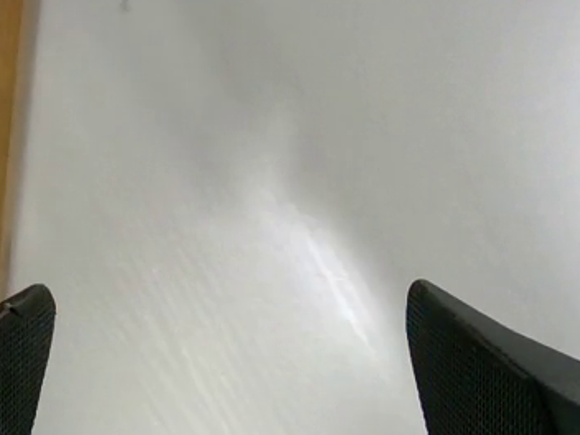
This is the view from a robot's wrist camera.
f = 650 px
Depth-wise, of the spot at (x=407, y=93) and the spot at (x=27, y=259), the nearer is the spot at (x=407, y=93).
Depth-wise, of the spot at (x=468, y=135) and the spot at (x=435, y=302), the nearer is the spot at (x=435, y=302).
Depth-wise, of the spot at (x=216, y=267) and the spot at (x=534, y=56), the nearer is the spot at (x=534, y=56).
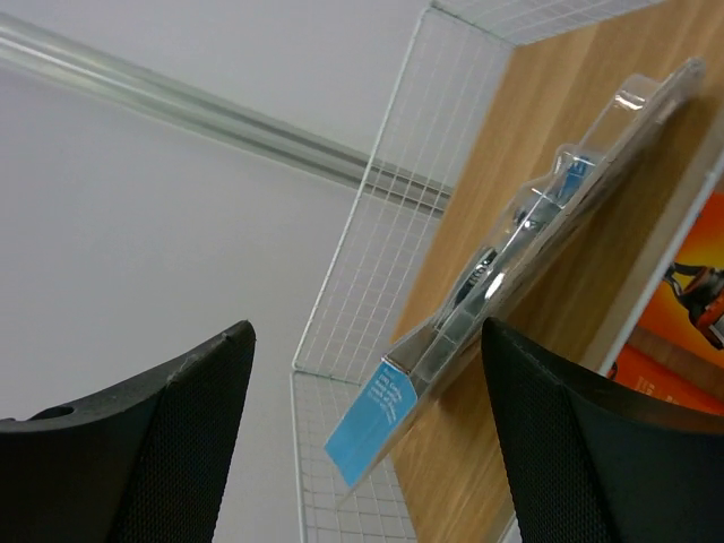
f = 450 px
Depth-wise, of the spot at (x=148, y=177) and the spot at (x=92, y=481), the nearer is the spot at (x=92, y=481).
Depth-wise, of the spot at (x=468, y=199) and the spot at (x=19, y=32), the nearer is the spot at (x=468, y=199).
